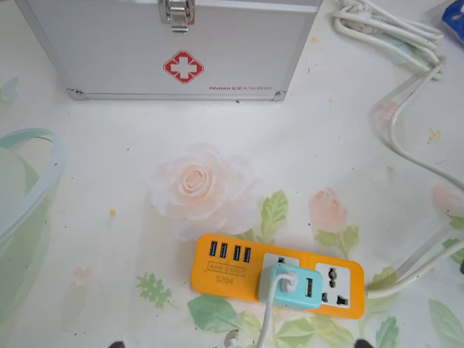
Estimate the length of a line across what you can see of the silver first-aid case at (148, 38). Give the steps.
Physical size ~ 24.9 cm
Edges: (38, 38), (306, 38)
Size in the image = 306 - 38 = 268 px
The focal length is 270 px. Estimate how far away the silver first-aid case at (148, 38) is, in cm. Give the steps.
Depth = focal length * physical size / size in the image = 270 * 24.9 / 268 = 25.1 cm
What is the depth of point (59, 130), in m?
0.295
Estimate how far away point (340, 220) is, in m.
0.305
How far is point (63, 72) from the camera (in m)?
0.273
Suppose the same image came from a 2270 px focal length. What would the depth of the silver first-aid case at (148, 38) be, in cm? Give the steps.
Depth = focal length * physical size / size in the image = 2270 * 24.9 / 268 = 210.9 cm
